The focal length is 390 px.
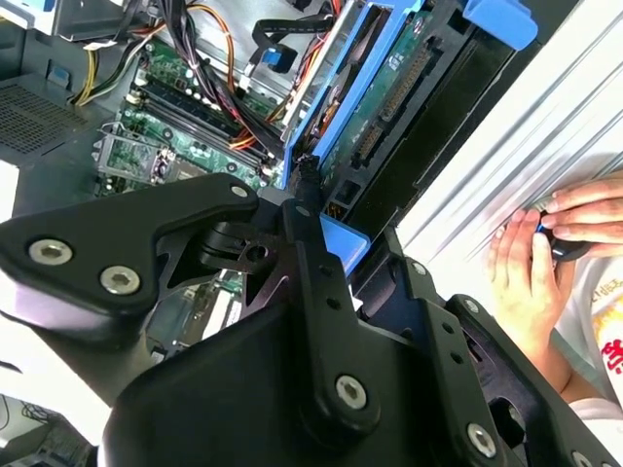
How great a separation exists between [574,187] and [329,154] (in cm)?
40.1

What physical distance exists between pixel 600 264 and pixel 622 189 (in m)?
0.228

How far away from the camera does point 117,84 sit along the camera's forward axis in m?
0.389

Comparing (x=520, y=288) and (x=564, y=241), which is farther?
(x=520, y=288)

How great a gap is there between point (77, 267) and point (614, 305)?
2.418ft

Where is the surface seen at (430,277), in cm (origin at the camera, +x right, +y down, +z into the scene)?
(3.9, 1.5, 12.3)

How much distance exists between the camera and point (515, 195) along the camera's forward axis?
1.459ft

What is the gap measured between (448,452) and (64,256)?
7.3 cm

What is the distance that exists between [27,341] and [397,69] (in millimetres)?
113

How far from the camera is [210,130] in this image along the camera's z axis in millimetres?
396

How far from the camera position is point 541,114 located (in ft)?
1.299

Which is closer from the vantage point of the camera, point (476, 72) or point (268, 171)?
point (476, 72)

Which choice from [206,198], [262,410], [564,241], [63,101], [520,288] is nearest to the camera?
[262,410]

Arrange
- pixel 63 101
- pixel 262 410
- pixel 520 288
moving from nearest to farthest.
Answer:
1. pixel 262 410
2. pixel 63 101
3. pixel 520 288

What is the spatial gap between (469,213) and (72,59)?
461 millimetres

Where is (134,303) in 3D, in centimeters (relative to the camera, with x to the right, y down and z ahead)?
(-2.9, 1.2, 6.4)

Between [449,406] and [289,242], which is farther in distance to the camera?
[289,242]

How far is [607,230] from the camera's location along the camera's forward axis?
0.381 metres

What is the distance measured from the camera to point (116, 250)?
0.232 feet

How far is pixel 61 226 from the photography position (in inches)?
2.73

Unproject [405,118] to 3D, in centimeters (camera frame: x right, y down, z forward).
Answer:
(3.0, -3.5, 11.9)

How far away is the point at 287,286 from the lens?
8.9 centimetres

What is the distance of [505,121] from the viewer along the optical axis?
40.1 centimetres
